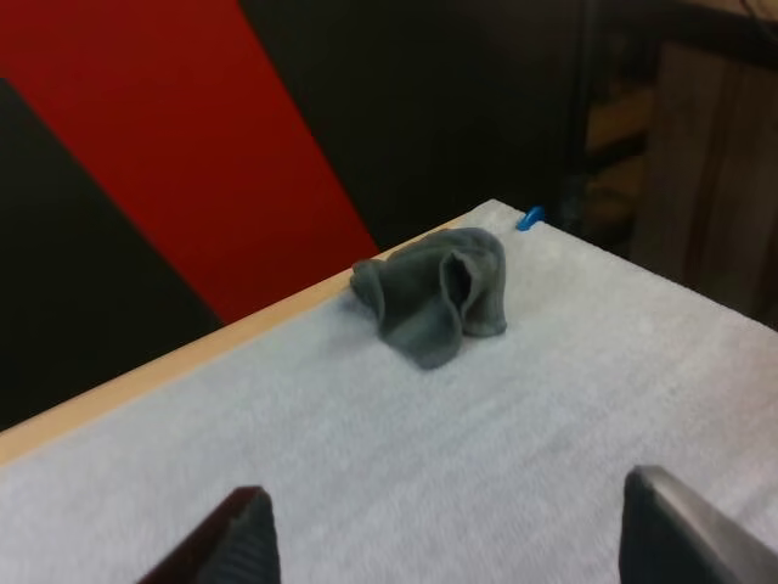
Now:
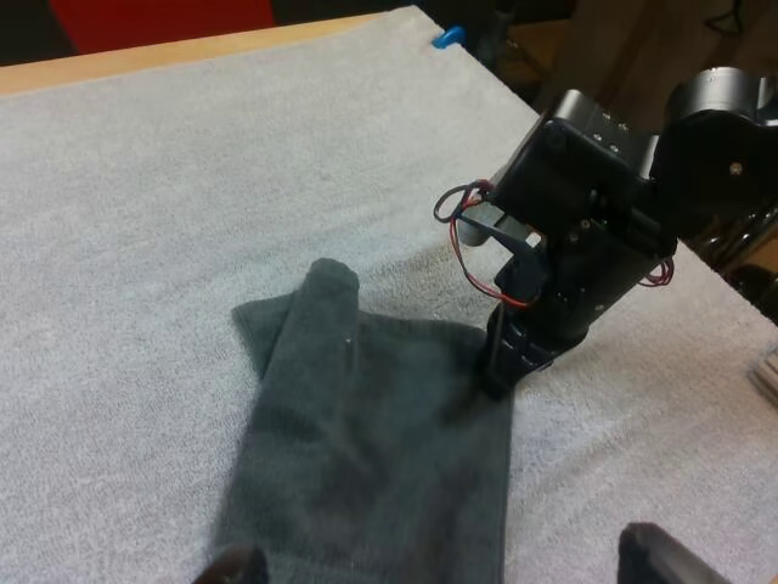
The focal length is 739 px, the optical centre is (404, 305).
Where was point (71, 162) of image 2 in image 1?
[230, 429]
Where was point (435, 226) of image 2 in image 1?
[562, 401]
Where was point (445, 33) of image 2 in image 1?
[526, 215]
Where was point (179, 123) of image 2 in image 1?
[312, 367]
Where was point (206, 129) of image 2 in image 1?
[335, 366]
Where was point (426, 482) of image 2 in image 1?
out of view
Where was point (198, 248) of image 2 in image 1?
[351, 481]
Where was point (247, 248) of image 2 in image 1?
[393, 470]
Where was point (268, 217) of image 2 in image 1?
[405, 434]
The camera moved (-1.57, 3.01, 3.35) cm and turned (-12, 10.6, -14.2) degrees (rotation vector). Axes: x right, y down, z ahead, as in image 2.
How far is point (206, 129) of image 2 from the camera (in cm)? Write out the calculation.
In image 1: (335, 366)
Lens distortion: small
With the camera's turn undone = (335, 366) rotated by (12, -10.6, 14.2) degrees = (199, 174)
Parallax in y = 174 - 129 = 45 px
Pixels from centre = 174 - 305 = -131 px
Depth = (focal length * move down - pixels from centre * move ahead) / parallax = (739 * 3.01 - (-131) * 3.35) / 45 = (2224.39 - (-438.85)) / 45 = 2663.24 / 45 = 59.2 cm
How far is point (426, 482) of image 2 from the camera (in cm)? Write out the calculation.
In image 1: out of view, so can't triangulate
Depth by eye ≈ 46.0 cm
